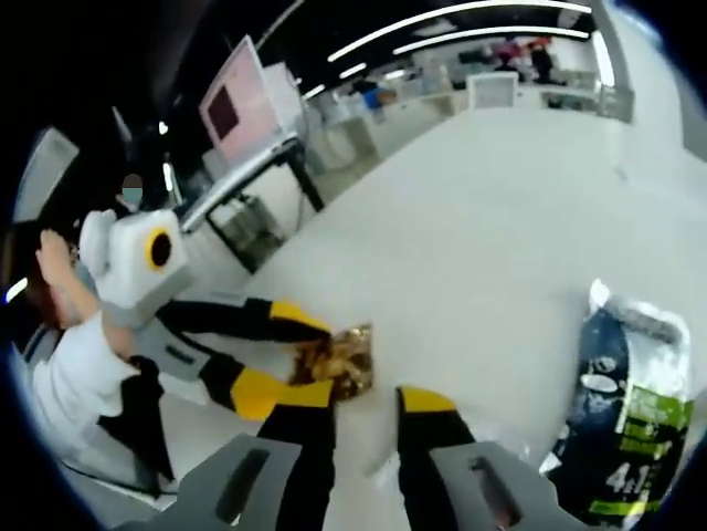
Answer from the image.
(1) Where along the depth axis is the large monitor near (238, 106), counting from the camera (meters)? Round it.
Solution: About 0.34m
(2) From where the camera stands, is the spot at pixel (441, 381) or the spot at pixel (335, 183) closer?
Solution: The spot at pixel (441, 381)
(3) Find the distance between the spot at pixel (344, 250) and the camera. Measure in meters. Round it.
Solution: About 0.26m
(4) Which is closer: the spot at pixel (554, 262), the spot at pixel (351, 123)?
Solution: The spot at pixel (554, 262)
(5) Which is closer to the camera if you compare the spot at pixel (296, 118) and the spot at pixel (412, 403)?
Solution: The spot at pixel (412, 403)
(6) What is the distance between the large monitor near (238, 106) and the spot at pixel (554, 262), measured point to point (meters)? Round it.
Solution: About 0.57m
(7) Measure how far the spot at pixel (441, 381) and the spot at pixel (296, 118) are from each other. Measure in meters. Round it.
Solution: About 3.87m
